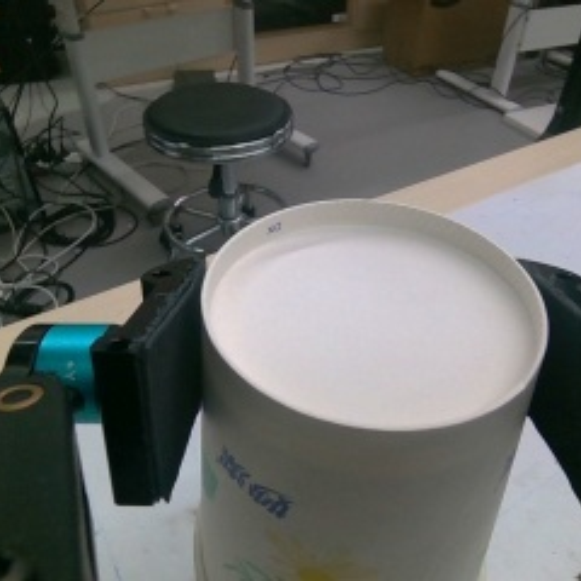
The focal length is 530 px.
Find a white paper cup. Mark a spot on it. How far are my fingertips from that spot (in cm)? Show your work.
Where the fingertips would meet: pixel (354, 324), depth ≈ 11.4 cm
White paper cup: pixel (376, 311), depth ≈ 8.9 cm
Ahead = object depth - fingertip depth = 8.9 - 11.4 = -2.5 cm
Right of the fingertips ≈ 0.2 cm
Down from the fingertips ≈ -0.4 cm
Total distance = √(ahead² + right² + down²) = √((-2.5)² + 0.2² + (-0.4)²) = 2.5 cm
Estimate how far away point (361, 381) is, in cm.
7.7
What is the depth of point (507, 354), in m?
0.08
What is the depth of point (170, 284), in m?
0.09
